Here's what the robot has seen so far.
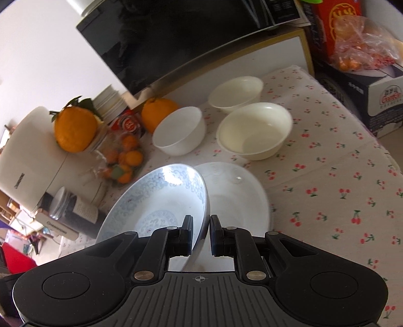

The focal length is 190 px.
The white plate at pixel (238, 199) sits 219mm from the camera.
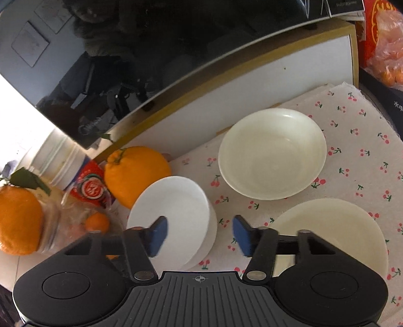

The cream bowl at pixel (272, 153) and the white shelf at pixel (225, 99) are 98mm apart.
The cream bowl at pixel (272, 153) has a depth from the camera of 215mm.
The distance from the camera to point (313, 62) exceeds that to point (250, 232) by 126mm.
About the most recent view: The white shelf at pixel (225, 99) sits 251mm from the camera.
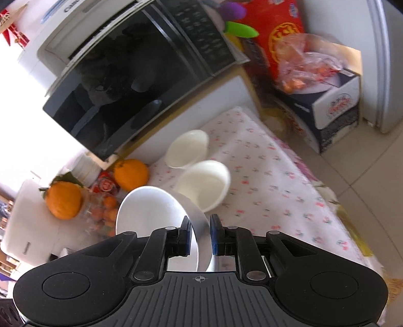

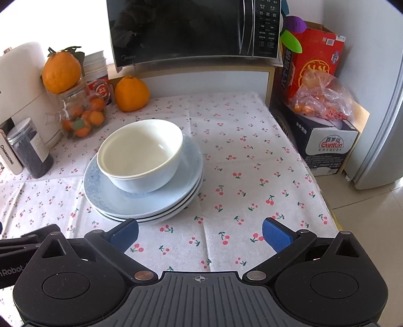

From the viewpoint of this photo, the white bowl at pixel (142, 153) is 255mm away.
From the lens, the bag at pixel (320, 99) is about 511mm away.
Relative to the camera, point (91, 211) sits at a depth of 238mm.
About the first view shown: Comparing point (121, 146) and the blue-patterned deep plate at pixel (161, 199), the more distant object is point (121, 146).
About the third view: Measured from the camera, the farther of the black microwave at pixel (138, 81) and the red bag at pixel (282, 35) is the red bag.
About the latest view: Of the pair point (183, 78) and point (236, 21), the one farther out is point (183, 78).
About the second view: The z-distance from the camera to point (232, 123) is 277mm.
